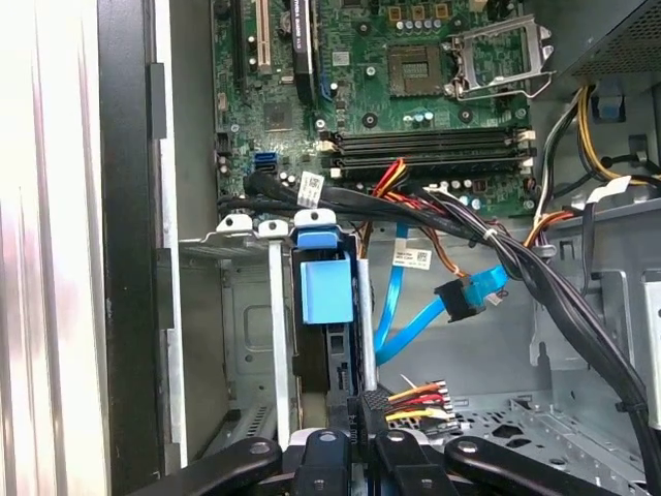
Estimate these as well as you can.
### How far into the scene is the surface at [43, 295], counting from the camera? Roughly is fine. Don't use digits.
Thirty-three centimetres.

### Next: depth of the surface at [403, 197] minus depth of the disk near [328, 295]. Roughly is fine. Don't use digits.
Ten centimetres.

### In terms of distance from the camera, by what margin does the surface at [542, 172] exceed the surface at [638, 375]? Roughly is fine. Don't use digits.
Twelve centimetres.

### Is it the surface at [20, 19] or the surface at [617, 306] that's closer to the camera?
The surface at [617, 306].

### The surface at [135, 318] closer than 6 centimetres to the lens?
No.

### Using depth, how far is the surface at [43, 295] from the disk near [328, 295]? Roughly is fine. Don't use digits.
Twenty-eight centimetres.

